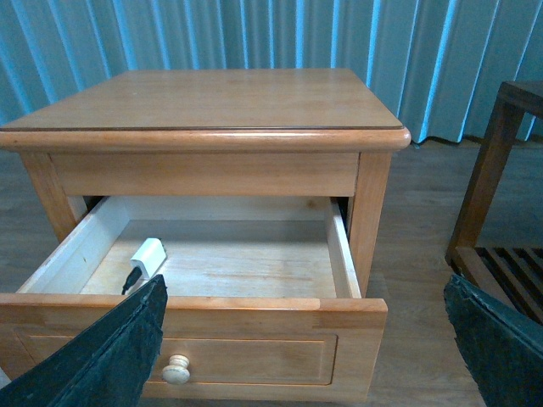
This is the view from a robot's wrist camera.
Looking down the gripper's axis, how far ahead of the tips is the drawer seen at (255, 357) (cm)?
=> roughly 12.3 centimeters
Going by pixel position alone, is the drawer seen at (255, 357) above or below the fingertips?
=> below
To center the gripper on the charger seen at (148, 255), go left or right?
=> left
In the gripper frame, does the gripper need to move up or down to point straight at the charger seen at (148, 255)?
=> down
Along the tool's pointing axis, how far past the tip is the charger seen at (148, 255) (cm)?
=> roughly 27.8 centimeters
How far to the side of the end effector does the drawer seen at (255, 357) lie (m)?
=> left by 0.023 meters
